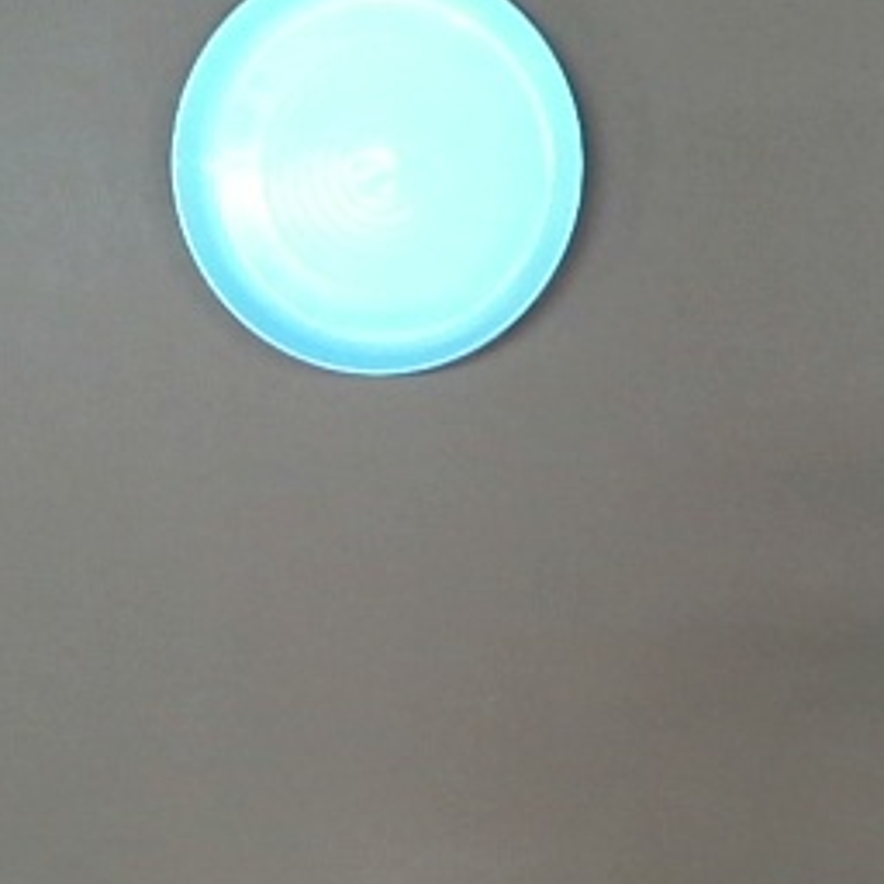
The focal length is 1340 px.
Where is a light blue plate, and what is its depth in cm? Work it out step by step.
Position in the image: (378, 126)
Edge pixels: (174, 164), (581, 164)
Size in pixels = 581 - 174 = 407 px
Physical size ≈ 18.3 cm
Depth = focal length × physical size / size in pixels = 1340 × 18.3 / 407 = 60.3 cm
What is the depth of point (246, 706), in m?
0.654
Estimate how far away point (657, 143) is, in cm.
60.6
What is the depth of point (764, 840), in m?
0.653
